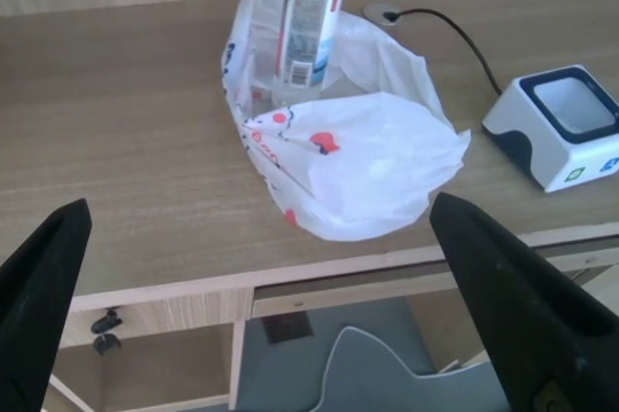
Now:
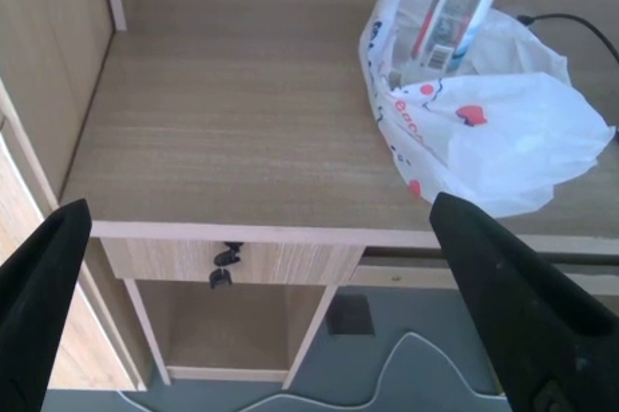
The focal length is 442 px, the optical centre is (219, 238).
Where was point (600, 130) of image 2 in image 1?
[453, 139]
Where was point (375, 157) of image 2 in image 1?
[249, 187]
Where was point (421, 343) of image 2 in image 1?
[359, 335]
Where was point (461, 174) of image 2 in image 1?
[326, 203]
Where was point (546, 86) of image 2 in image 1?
[389, 105]
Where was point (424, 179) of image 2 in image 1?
[296, 209]
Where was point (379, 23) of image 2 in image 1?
[232, 45]
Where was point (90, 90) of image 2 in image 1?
out of view
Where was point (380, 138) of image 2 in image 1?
[251, 166]
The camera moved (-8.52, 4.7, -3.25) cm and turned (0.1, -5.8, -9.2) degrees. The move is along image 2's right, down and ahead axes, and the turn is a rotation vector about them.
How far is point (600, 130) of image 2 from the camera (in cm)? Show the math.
Same point in image 1: (453, 139)
Lens distortion: small
With the camera's turn undone = (453, 139) rotated by (-0.1, 5.8, 9.2) degrees = (527, 178)
Disparity in x = 527 - 600 = -73 px
Pixels from centre = 527 - 219 = 308 px
Depth = (focal length × move right - pixels from centre × move ahead) / disparity = (442 × (-8.52) - 308 × (-3.25)) / (-73) = (-3765.84 - (-1001)) / (-73) = -2764.84 / (-73) = 37.9 cm
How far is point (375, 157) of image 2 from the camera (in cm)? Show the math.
Same point in image 1: (249, 187)
Lens distortion: small
With the camera's turn undone = (249, 187) rotated by (-0.1, 5.8, 9.2) degrees = (302, 196)
Disparity in x = 302 - 375 = -73 px
Pixels from centre = 302 - 219 = 83 px
Depth = (focal length × move right - pixels from centre × move ahead) / disparity = (442 × (-8.52) - 83 × (-3.25)) / (-73) = (-3765.84 - (-269.75)) / (-73) = -3496.09 / (-73) = 47.9 cm
